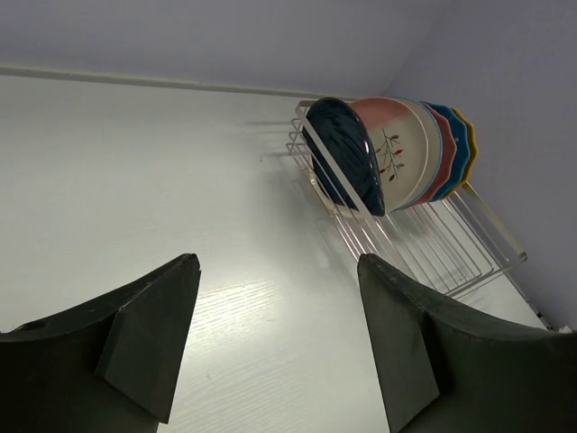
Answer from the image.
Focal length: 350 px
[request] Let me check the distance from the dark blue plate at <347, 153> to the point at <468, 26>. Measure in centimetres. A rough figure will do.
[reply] ~55cm.
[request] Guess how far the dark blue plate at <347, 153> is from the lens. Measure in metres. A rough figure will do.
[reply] ~0.52m.
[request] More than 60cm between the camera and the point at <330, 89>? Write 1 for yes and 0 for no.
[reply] 1
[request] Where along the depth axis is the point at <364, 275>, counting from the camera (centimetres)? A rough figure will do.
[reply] ~14cm.
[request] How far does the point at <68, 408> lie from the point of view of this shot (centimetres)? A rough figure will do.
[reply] ~7cm.
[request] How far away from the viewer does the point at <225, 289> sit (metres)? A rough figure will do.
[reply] ~0.45m.
